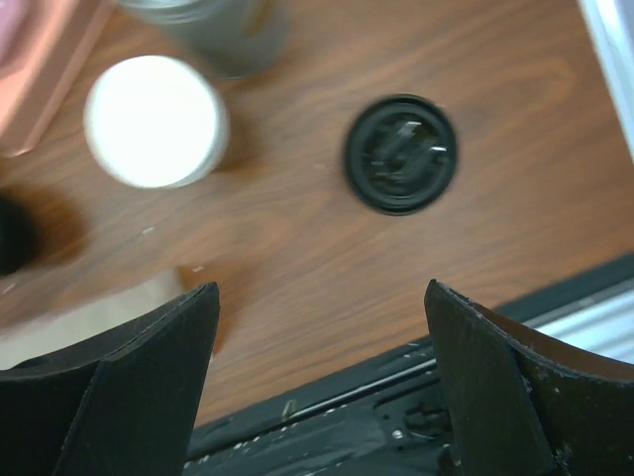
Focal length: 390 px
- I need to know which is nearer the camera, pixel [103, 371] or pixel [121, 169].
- pixel [103, 371]
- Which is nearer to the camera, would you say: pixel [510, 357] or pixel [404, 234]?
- pixel [510, 357]
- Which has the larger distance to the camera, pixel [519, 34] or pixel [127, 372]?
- pixel [519, 34]
